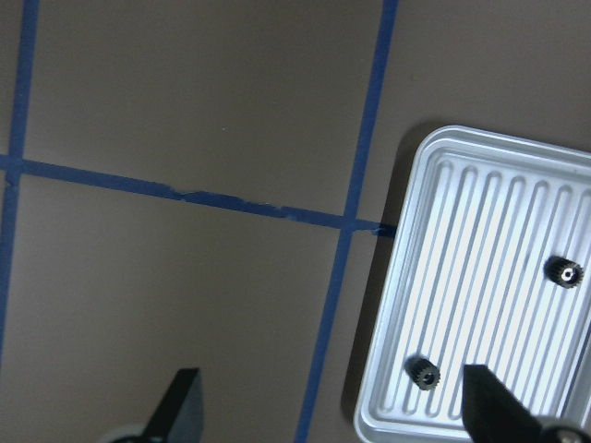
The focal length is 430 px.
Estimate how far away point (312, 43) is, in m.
0.301
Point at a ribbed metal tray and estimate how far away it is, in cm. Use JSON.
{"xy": [497, 203], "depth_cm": 33.2}
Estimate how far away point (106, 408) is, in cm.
33.4
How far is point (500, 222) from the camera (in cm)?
33.5
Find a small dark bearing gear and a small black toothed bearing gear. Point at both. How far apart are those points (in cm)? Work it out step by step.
Small dark bearing gear: pixel (426, 376), depth ≈ 34.5 cm
Small black toothed bearing gear: pixel (563, 271), depth ≈ 33.6 cm
Difference across the image ≈ 13.5 cm
Depth difference = 34.5 - 33.6 = 0.9 cm
Distance = √(difference across the image² + depth difference²) = √(13.5² + 0.9²) = 13.5 cm
